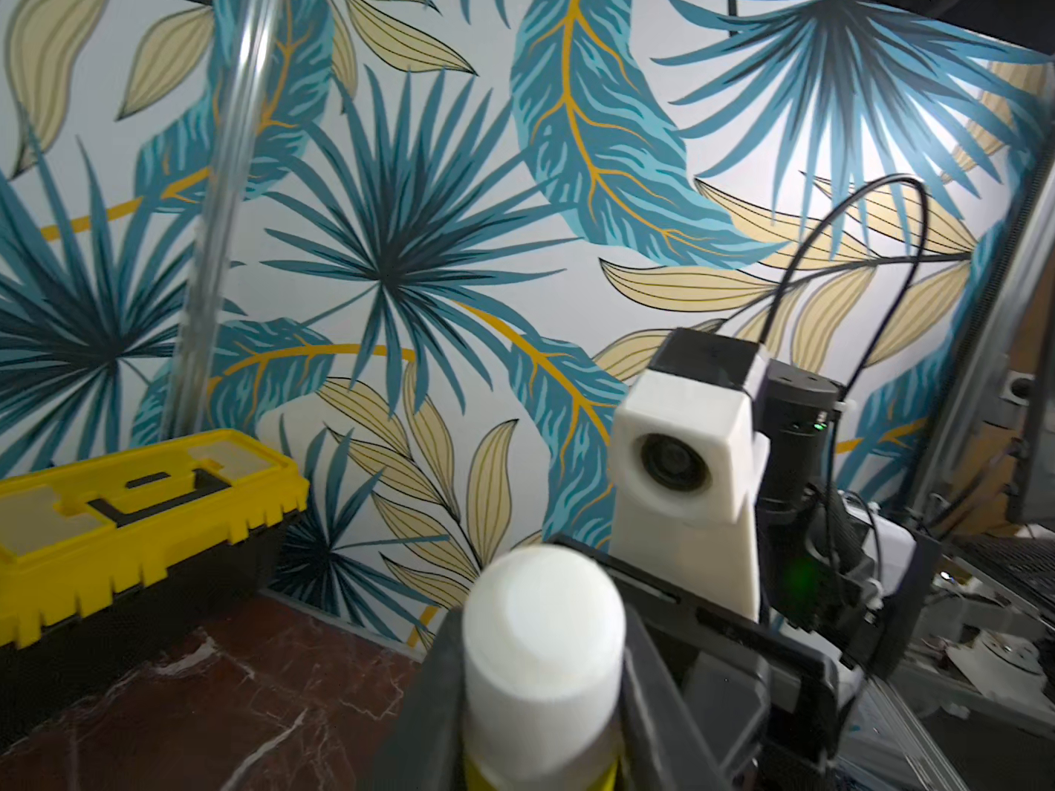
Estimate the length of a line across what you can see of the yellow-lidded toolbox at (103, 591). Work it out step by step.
True size ≈ 22.1 cm
Opposite edges: (33, 473), (143, 658)
Apparent size = √((143 − 33)² + (658 − 473)²) = 215 px
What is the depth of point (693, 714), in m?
0.127
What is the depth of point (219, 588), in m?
0.632
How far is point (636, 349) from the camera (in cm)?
67.7
